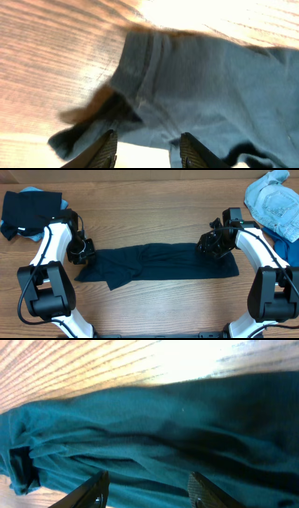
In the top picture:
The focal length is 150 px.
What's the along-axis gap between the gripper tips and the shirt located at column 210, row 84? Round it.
2 in
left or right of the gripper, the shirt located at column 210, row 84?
Right
